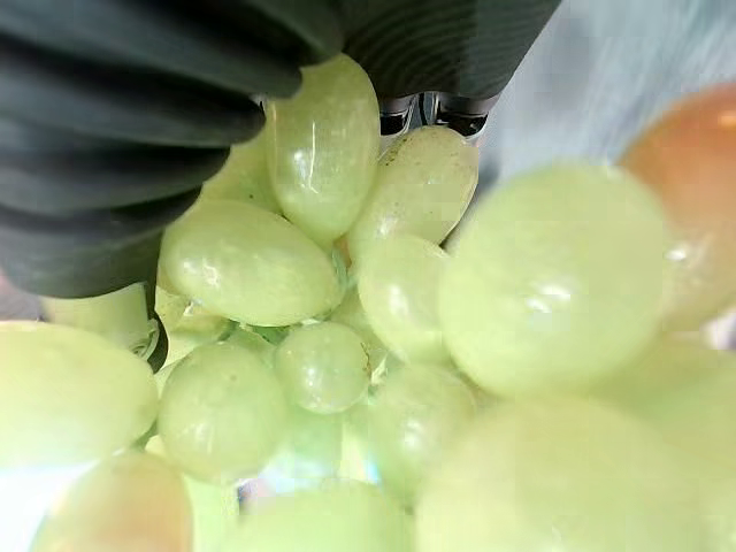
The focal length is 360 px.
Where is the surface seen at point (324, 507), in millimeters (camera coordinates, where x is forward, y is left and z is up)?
(52, 4, -30)

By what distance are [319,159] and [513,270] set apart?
43 millimetres

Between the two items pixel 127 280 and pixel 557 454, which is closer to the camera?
pixel 557 454

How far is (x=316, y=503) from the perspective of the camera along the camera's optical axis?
5.3cm

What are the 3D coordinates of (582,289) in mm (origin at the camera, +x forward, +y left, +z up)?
(38, -24, 1)

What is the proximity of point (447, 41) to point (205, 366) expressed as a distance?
0.256 ft

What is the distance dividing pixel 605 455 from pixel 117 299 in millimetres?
72

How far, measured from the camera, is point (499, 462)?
0.126 ft

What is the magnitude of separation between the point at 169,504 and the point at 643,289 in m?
0.071

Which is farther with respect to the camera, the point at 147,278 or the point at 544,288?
the point at 147,278

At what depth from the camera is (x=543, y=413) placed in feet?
0.132

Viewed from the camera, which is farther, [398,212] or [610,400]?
[398,212]

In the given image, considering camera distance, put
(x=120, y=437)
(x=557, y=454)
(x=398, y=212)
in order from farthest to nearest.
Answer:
1. (x=398, y=212)
2. (x=120, y=437)
3. (x=557, y=454)

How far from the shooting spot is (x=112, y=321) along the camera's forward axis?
0.064 metres

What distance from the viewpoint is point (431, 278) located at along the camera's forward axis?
6.6cm

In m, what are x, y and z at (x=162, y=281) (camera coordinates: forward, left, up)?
(0.071, 0.036, 0.003)

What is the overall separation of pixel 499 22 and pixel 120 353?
9.2 centimetres

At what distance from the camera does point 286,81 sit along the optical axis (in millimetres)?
46

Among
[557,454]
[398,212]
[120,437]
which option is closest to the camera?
[557,454]

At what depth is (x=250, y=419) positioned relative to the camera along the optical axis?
0.068 metres

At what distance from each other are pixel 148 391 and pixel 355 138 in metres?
0.059

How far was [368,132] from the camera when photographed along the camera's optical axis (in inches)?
2.74

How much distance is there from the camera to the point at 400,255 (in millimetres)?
70
